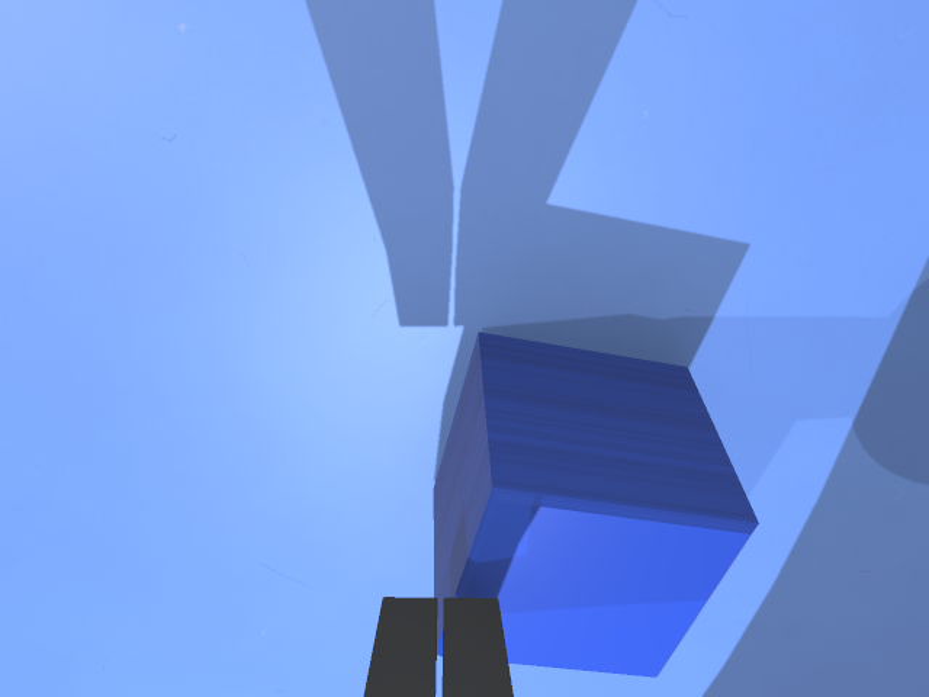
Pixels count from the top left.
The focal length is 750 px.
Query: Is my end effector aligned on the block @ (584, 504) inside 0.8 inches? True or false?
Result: False
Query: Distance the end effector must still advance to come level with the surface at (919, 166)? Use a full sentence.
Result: Counting only the direction the gripper points, the surface at (919, 166) is ahead of the jaw tips by 2.1 inches.
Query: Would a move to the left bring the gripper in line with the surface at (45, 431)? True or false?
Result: True
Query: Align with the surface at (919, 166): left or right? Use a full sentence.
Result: Relative to the end effector, the surface at (919, 166) falls on the right.
